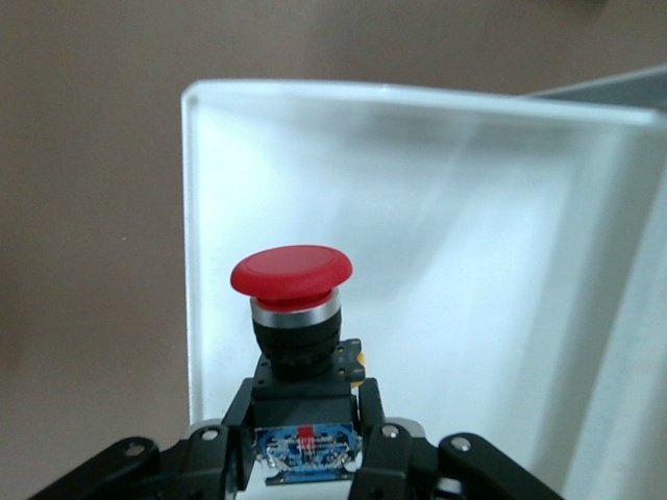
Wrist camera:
the red button at column 290, row 278 width (real) - 3.9 centimetres.
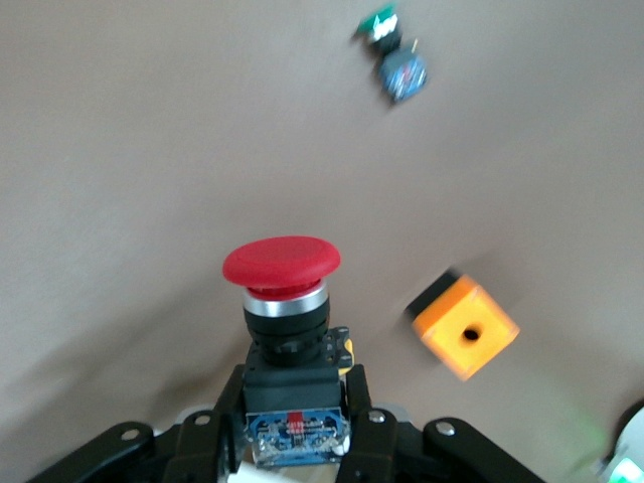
the red cap at column 283, row 267 width (real) - 3.9 centimetres.
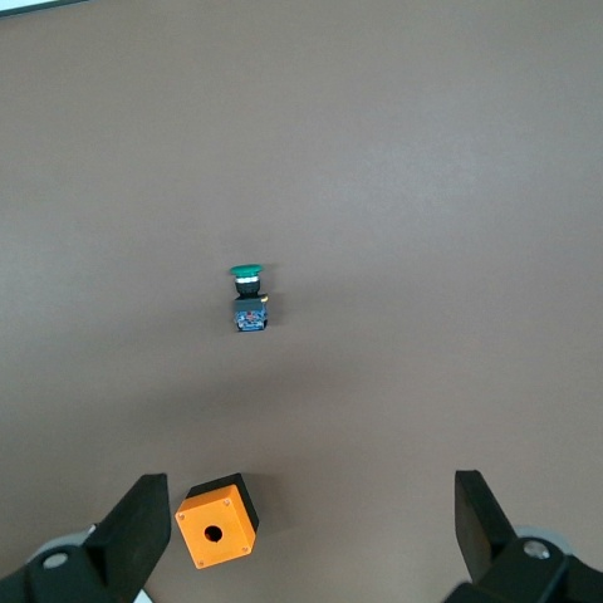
the orange box at column 217, row 518 width (real) - 9.0 centimetres.
